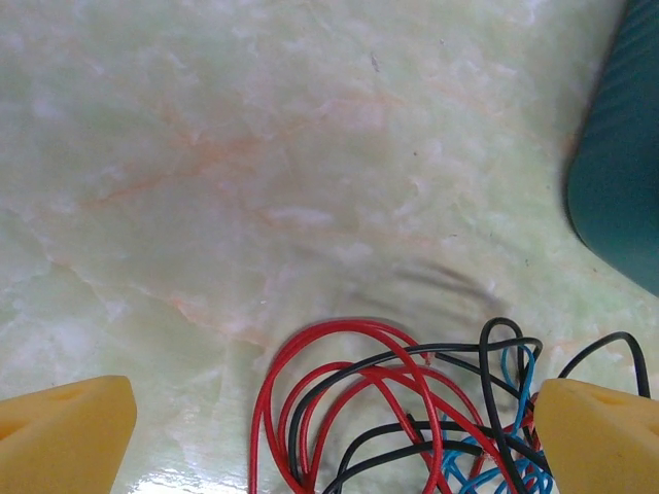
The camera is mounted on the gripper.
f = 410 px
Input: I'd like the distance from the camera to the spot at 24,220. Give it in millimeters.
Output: 149 millimeters or so.
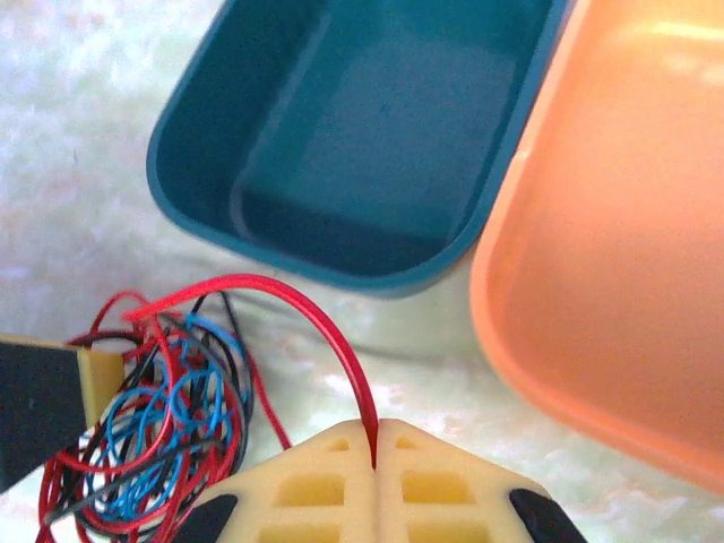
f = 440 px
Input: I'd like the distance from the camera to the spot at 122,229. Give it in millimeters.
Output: 280 millimeters or so.
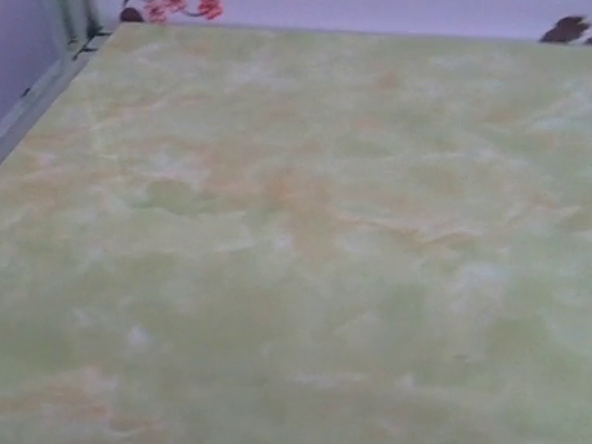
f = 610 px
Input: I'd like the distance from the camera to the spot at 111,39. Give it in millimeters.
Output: 481 millimeters or so.
